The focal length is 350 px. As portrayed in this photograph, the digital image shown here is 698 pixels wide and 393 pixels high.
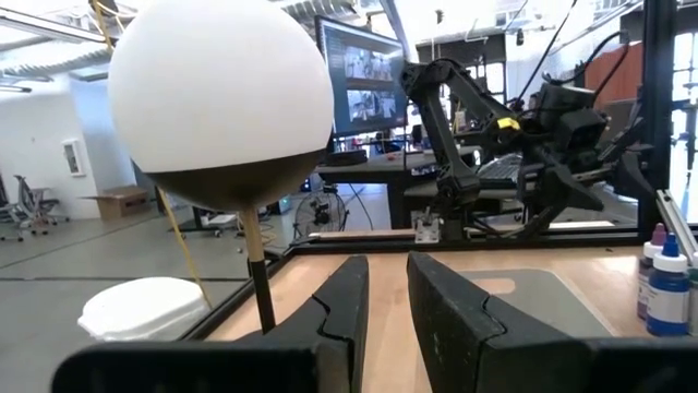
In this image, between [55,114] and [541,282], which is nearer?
[541,282]

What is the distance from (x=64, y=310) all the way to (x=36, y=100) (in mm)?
4312

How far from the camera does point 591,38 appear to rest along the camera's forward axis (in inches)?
153.06

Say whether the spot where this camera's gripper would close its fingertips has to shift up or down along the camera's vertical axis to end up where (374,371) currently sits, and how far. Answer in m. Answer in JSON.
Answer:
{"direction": "down", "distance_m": 0.171}

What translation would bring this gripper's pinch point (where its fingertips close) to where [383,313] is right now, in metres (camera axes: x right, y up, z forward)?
(0.036, -0.145, 0.403)

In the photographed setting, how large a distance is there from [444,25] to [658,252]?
4.802m

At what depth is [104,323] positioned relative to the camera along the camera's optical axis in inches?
43.00

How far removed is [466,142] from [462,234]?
197 mm

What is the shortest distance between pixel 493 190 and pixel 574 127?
0.482 meters

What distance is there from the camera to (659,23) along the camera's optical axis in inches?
22.41

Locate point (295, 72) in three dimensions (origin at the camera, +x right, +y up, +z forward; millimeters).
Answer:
(-46, 103, 284)

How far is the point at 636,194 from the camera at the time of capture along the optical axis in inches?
18.26

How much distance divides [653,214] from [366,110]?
103.2 centimetres

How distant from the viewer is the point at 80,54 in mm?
4867

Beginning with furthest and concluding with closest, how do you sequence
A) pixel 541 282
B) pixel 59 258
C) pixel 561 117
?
pixel 59 258 → pixel 561 117 → pixel 541 282

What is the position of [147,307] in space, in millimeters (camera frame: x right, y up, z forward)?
(-680, -355, 1169)

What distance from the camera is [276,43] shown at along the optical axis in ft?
0.901

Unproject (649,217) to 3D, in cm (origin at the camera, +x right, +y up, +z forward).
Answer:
(54.1, -3.1, 63.5)

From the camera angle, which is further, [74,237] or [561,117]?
[74,237]

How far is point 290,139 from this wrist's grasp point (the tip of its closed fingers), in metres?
0.201

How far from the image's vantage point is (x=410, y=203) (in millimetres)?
1120

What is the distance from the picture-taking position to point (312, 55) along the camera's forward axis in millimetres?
303

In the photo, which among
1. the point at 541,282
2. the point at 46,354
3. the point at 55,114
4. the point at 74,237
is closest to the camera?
the point at 541,282

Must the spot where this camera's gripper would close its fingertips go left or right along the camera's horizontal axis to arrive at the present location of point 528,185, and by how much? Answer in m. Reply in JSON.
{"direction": "right", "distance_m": 0.239}

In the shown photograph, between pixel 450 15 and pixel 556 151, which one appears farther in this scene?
pixel 450 15

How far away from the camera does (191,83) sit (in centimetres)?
25.3

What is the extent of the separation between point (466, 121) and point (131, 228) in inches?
217.00
